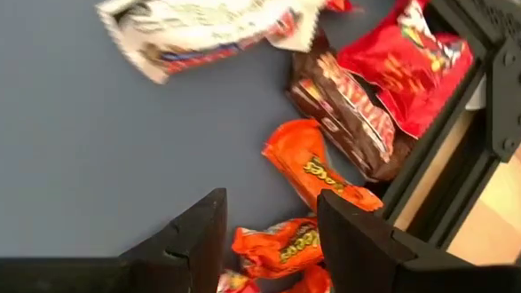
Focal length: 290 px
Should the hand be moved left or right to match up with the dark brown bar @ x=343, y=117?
right
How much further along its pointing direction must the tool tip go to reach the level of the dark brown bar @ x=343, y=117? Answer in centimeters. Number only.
5.7
